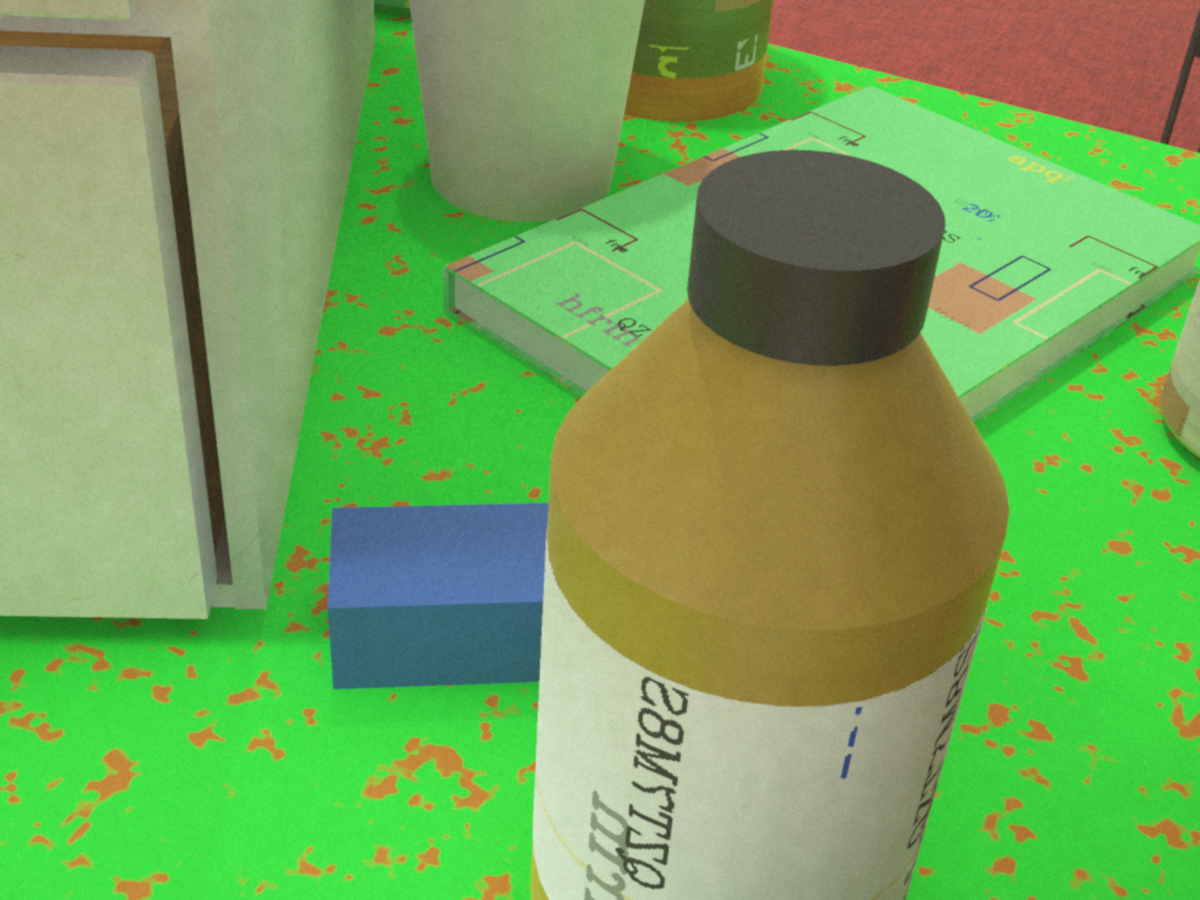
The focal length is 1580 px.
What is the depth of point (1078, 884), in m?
0.28
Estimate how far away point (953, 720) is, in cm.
22.4
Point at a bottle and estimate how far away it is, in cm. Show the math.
Position in the image: (765, 561)
Edge pixels: (548, 519), (1004, 540)
Apparent size = sqrt((1004 - 548)^2 + (540 - 519)^2) = 456 px
Physical size: about 6.0 cm
Distance from the camera = focal length * physical size / apparent size = 1580 * 6.0 / 456 = 20.8 cm
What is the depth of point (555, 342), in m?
0.39
